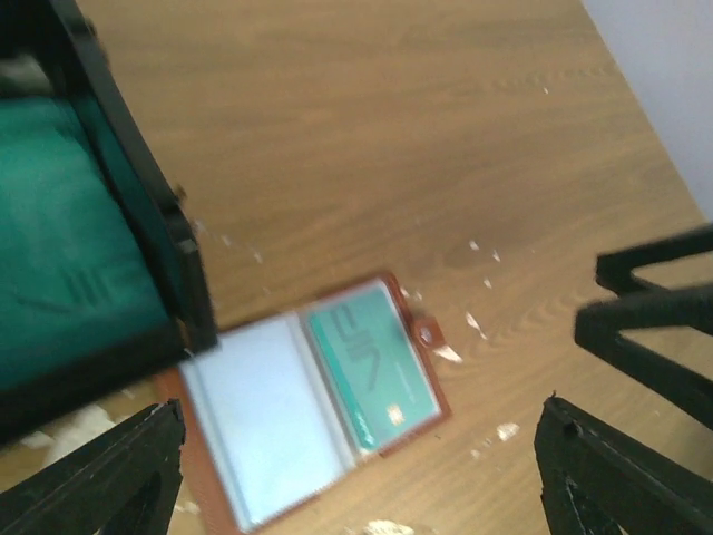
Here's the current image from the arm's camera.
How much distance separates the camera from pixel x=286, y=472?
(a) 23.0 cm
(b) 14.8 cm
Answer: (a)
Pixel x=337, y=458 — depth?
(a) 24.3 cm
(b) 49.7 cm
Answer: (a)
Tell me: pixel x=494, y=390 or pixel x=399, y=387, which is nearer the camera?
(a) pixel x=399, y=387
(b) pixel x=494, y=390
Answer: (a)
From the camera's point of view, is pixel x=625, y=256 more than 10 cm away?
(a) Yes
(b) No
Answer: (a)
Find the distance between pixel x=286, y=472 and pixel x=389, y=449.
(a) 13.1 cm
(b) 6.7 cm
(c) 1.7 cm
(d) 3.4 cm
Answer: (b)
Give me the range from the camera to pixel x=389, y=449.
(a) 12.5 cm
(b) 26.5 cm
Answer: (b)
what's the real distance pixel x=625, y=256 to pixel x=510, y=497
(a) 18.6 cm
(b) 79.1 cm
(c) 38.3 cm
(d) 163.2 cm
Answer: (a)
